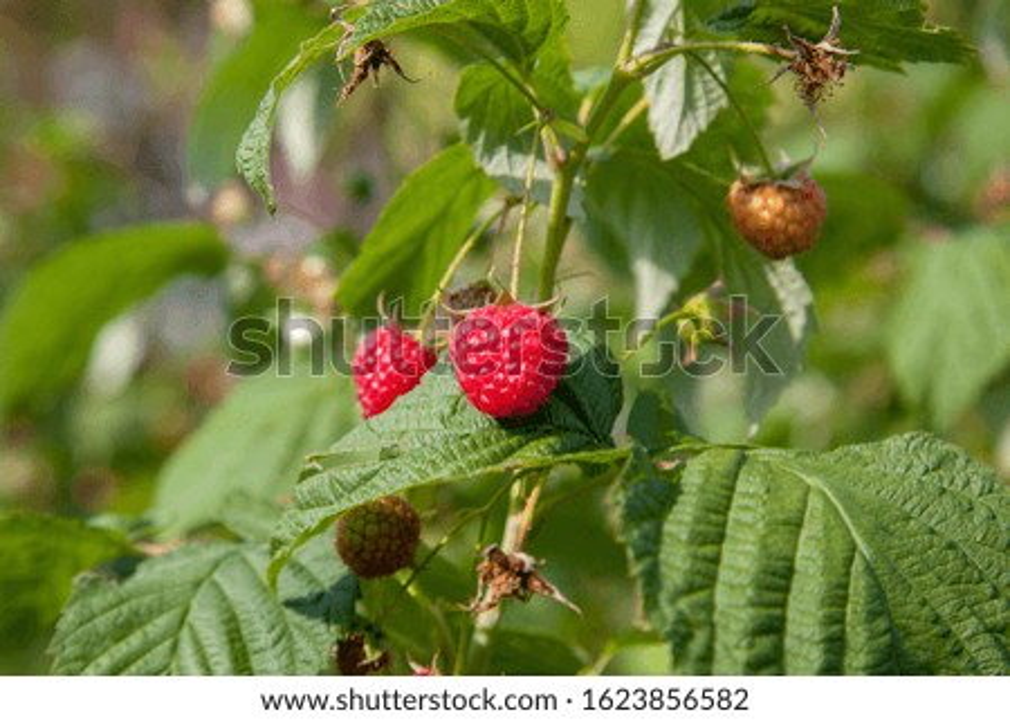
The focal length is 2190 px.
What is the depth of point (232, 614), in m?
0.39
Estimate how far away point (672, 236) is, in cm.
44.3
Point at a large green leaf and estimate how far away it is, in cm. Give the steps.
Pixel: (452, 445)
Edges: (281, 522), (618, 391)
Size in the image = √((618 - 281)² + (522 - 391)²) = 362 px
Physical size ≈ 5.9 cm
Depth = focal length × physical size / size in the image = 2190 × 5.9 / 362 = 35.7 cm
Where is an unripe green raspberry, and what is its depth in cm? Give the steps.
Pixel: (378, 537)
Edges: (342, 558), (416, 513)
Size in the image = √((416 - 342)² + (558 - 513)²) = 87 px
Physical size ≈ 1.5 cm
Depth = focal length × physical size / size in the image = 2190 × 1.5 / 87 = 37.8 cm
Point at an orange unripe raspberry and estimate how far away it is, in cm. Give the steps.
Pixel: (779, 214)
Edges: (730, 207), (822, 218)
Size in the image = √((822 - 730)² + (218 - 207)²) = 93 px
Physical size ≈ 1.6 cm
Depth = focal length × physical size / size in the image = 2190 × 1.6 / 93 = 37.7 cm
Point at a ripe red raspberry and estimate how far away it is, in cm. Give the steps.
Pixel: (508, 358)
Edges: (456, 369), (566, 347)
Size in the image = √((566 - 456)² + (369 - 347)²) = 112 px
Physical size ≈ 1.8 cm
Depth = focal length × physical size / size in the image = 2190 × 1.8 / 112 = 35.2 cm
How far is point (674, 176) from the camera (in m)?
0.42
